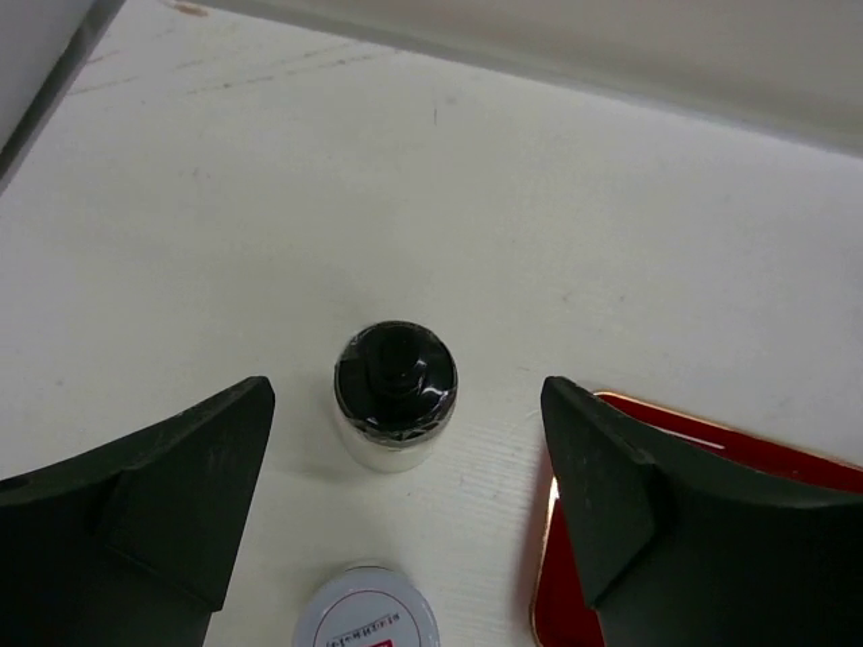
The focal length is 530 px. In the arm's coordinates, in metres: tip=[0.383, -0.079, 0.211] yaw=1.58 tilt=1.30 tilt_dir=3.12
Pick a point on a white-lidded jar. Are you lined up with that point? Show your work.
White-lidded jar: at (367, 607)
Going straight down, the gripper lands at: (376, 485)
Error right in the image ≈ -0.005 m
Error up in the image ≈ -0.062 m
Image right, in the arm's axes = (cos(yaw), sin(yaw)) = (cos(1.58), sin(1.58)) = (-0.009, 1.000)
Image up, in the arm's axes = (-sin(yaw), cos(yaw)) = (-1.000, -0.009)
Move = error right · image right + error up · image up = -0.005 · (-0.009, 1.000) + (-0.062) · (-1.000, -0.009) = (0.062, -0.004) m
Goal = tip + move = (0.383, -0.079) + (0.062, -0.004) = (0.445, -0.083) m
Length of the move = √(0.062² + (-0.004)²) = 0.062 m
Lined up (within 0.02 m)? 0.062 ≥ 0.02, so no
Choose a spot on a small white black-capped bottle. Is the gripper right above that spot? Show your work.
Small white black-capped bottle: at (397, 378)
Going straight down, the gripper lands at: (376, 485)
Error right in the image ≈ 0.002 m
Error up in the image ≈ 0.024 m
Image right, in the arm's axes = (cos(yaw), sin(yaw)) = (cos(1.58), sin(1.58)) = (-0.009, 1.000)
Image up, in the arm's axes = (-sin(yaw), cos(yaw)) = (-1.000, -0.009)
Move = error right · image right + error up · image up = 0.002 · (-0.009, 1.000) + 0.024 · (-1.000, -0.009) = (-0.024, 0.002) m
Goal = tip + move = (0.383, -0.079) + (-0.024, 0.002) = (0.359, -0.077) m
Length of the move = √((-0.024)² + 0.002²) = 0.024 m
Lined up (within 0.02 m)? 0.024 ≥ 0.02, so no
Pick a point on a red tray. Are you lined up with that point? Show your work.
Red tray: at (564, 623)
Going straight down, the gripper lands at: (376, 485)
Error right in the image ≈ 0.113 m
Error up in the image ≈ -0.077 m
Image right, in the arm's axes = (cos(yaw), sin(yaw)) = (cos(1.58), sin(1.58)) = (-0.009, 1.000)
Image up, in the arm's axes = (-sin(yaw), cos(yaw)) = (-1.000, -0.009)
Move = error right · image right + error up · image up = 0.113 · (-0.009, 1.000) + (-0.077) · (-1.000, -0.009) = (0.076, 0.114) m
Goal = tip + move = (0.383, -0.079) + (0.076, 0.114) = (0.459, 0.035) m
Length of the move = √(0.076² + 0.114²) = 0.137 m
Lined up (within 0.02 m)? 0.137 ≥ 0.02, so no
